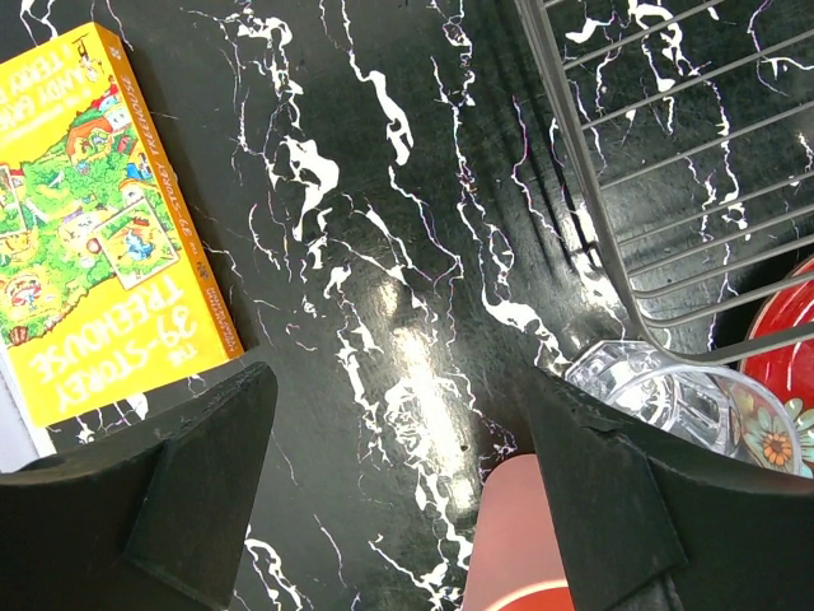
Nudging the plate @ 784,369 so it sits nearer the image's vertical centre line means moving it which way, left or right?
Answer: left
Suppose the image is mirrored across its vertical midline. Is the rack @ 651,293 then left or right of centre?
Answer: left
